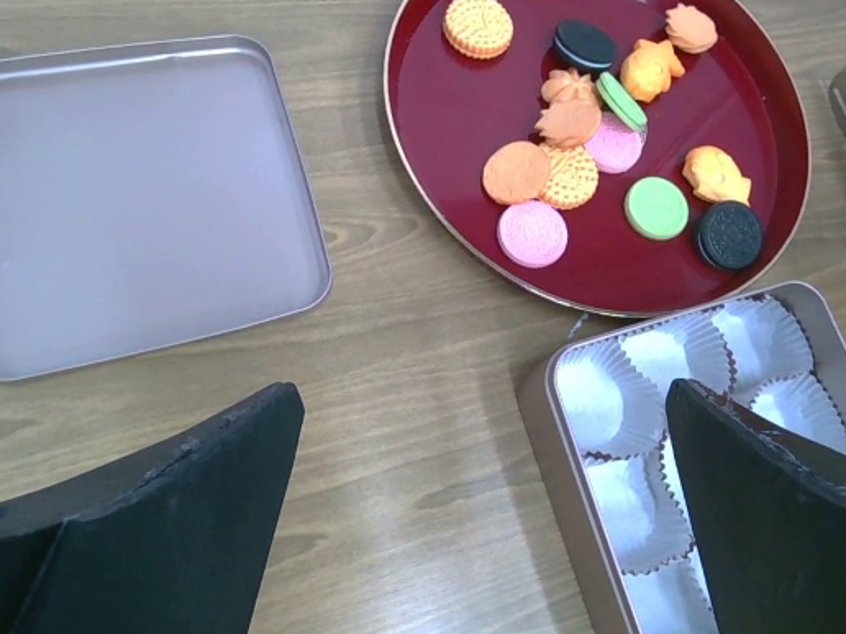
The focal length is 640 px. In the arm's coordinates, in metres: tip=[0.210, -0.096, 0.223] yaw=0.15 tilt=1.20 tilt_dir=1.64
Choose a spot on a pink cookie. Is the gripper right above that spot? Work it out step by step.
Pink cookie: at (533, 230)
Spot straight below the gripper: (405, 473)
Offset right in the picture: about 0.074 m
Offset up in the picture: about 0.147 m
Picture right, in the arm's axes = (cos(yaw), sin(yaw)) = (cos(0.15), sin(0.15)) = (0.989, 0.149)
Picture up, in the arm's axes = (-sin(yaw), cos(yaw)) = (-0.149, 0.989)
Move = offset right * picture right + offset up * picture up = 0.074 * (0.989, 0.149) + 0.147 * (-0.149, 0.989) = (0.051, 0.156) m
Target = tip + move = (0.210, -0.096) + (0.051, 0.156) = (0.261, 0.060) m
Length of the move = sqrt(0.051^2 + 0.156^2) = 0.164 m
Lined up (within 0.02 m)? 0.164 >= 0.02, so no
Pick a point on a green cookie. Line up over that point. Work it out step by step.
Green cookie: at (612, 94)
Spot straight below the gripper: (405, 473)
Offset right in the picture: about 0.125 m
Offset up in the picture: about 0.243 m
Picture right, in the arm's axes = (cos(yaw), sin(yaw)) = (cos(0.15), sin(0.15)) = (0.989, 0.149)
Picture up, in the arm's axes = (-sin(yaw), cos(yaw)) = (-0.149, 0.989)
Move = offset right * picture right + offset up * picture up = 0.125 * (0.989, 0.149) + 0.243 * (-0.149, 0.989) = (0.087, 0.259) m
Target = tip + move = (0.210, -0.096) + (0.087, 0.259) = (0.297, 0.163) m
Length of the move = sqrt(0.087^2 + 0.259^2) = 0.273 m
Already lined up (within 0.02 m)? 0.273 >= 0.02, so no
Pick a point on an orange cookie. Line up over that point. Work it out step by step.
Orange cookie: at (477, 25)
Spot straight below the gripper: (405, 473)
Offset right in the picture: about 0.037 m
Offset up in the picture: about 0.293 m
Picture right, in the arm's axes = (cos(yaw), sin(yaw)) = (cos(0.15), sin(0.15)) = (0.989, 0.149)
Picture up, in the arm's axes = (-sin(yaw), cos(yaw)) = (-0.149, 0.989)
Move = offset right * picture right + offset up * picture up = 0.037 * (0.989, 0.149) + 0.293 * (-0.149, 0.989) = (-0.007, 0.295) m
Target = tip + move = (0.210, -0.096) + (-0.007, 0.295) = (0.203, 0.199) m
Length of the move = sqrt((-0.007)^2 + 0.295^2) = 0.295 m
Already lined up (within 0.02 m)? 0.295 >= 0.02, so no
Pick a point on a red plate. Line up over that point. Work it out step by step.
Red plate: at (456, 107)
Spot straight below the gripper: (405, 473)
Offset right in the picture: about 0.025 m
Offset up in the picture: about 0.234 m
Picture right, in the arm's axes = (cos(yaw), sin(yaw)) = (cos(0.15), sin(0.15)) = (0.989, 0.149)
Picture up, in the arm's axes = (-sin(yaw), cos(yaw)) = (-0.149, 0.989)
Move = offset right * picture right + offset up * picture up = 0.025 * (0.989, 0.149) + 0.234 * (-0.149, 0.989) = (-0.010, 0.235) m
Target = tip + move = (0.210, -0.096) + (-0.010, 0.235) = (0.200, 0.139) m
Length of the move = sqrt((-0.010)^2 + 0.235^2) = 0.235 m
Already lined up (within 0.02 m)? 0.235 >= 0.02, so no
